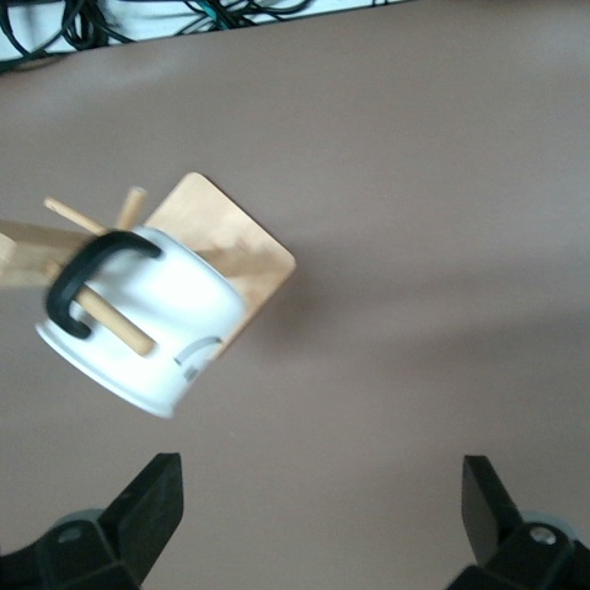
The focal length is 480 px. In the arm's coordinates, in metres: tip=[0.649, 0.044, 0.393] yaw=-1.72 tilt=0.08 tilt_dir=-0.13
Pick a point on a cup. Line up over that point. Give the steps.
Cup: at (156, 282)
Going straight down, the gripper lands at: (345, 349)
Error right in the image ≈ -0.097 m
Error up in the image ≈ 0.073 m
Image right, in the arm's axes = (cos(yaw), sin(yaw)) = (cos(-1.72), sin(-1.72)) = (-0.149, -0.989)
Image up, in the arm's axes = (-sin(yaw), cos(yaw)) = (0.989, -0.149)
Move = error right × image right + error up × image up = -0.097 × (-0.149, -0.989) + 0.073 × (0.989, -0.149) = (0.087, 0.085) m
New position = tip + move = (0.649, 0.044) + (0.087, 0.085) = (0.736, 0.129) m
Distance to move = √(0.087² + 0.085²) = 0.122 m
Lined up already (within 0.02 m)? 0.122 ≥ 0.02, so no
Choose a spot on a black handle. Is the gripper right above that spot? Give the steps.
Black handle: at (112, 242)
Going straight down, the gripper lands at: (345, 349)
Error right in the image ≈ -0.108 m
Error up in the image ≈ 0.093 m
Image right, in the arm's axes = (cos(yaw), sin(yaw)) = (cos(-1.72), sin(-1.72)) = (-0.149, -0.989)
Image up, in the arm's axes = (-sin(yaw), cos(yaw)) = (0.989, -0.149)
Move = error right × image right + error up × image up = -0.108 × (-0.149, -0.989) + 0.093 × (0.989, -0.149) = (0.108, 0.093) m
New position = tip + move = (0.649, 0.044) + (0.108, 0.093) = (0.757, 0.137) m
Distance to move = √(0.108² + 0.093²) = 0.143 m
Lined up (within 0.02 m)? 0.143 ≥ 0.02, so no
